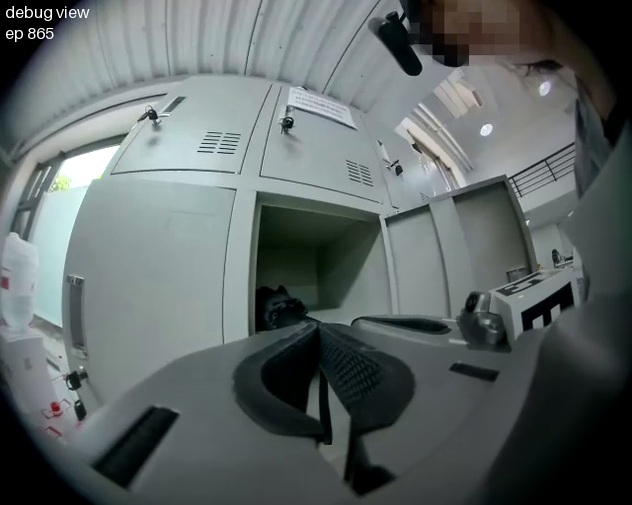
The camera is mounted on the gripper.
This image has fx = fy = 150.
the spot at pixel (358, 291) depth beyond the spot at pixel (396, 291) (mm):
111
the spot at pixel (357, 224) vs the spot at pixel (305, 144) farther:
spot at pixel (357, 224)
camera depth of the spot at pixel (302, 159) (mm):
252
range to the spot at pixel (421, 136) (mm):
3006
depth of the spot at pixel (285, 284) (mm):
564
